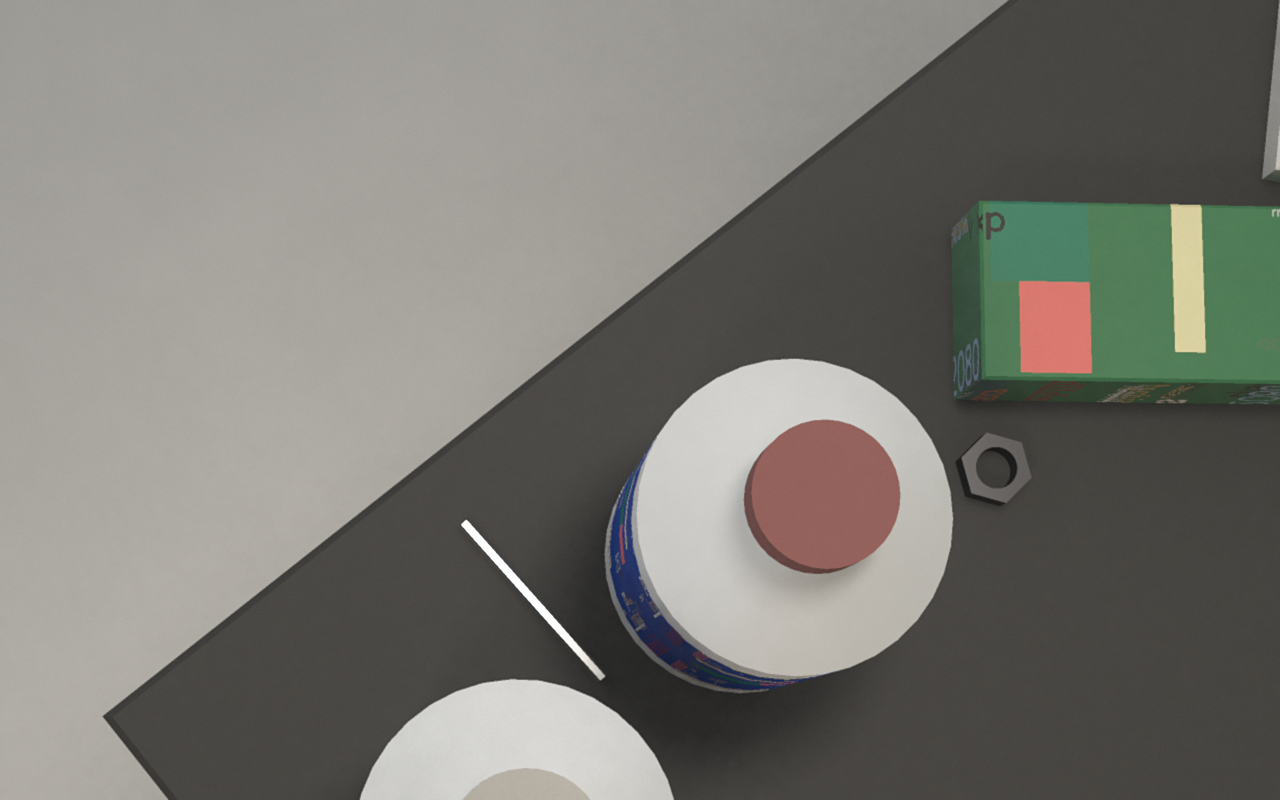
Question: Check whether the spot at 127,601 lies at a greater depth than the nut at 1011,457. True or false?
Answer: True.

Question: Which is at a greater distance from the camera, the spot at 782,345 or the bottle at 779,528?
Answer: The spot at 782,345.

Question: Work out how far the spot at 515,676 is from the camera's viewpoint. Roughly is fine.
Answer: ~66 cm.

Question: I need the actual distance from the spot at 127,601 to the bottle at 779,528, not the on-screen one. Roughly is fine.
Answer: ~108 cm.

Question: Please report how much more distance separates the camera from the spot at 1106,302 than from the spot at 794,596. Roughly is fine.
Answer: ~10 cm.

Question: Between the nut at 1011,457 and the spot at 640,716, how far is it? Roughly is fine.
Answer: ~11 cm.

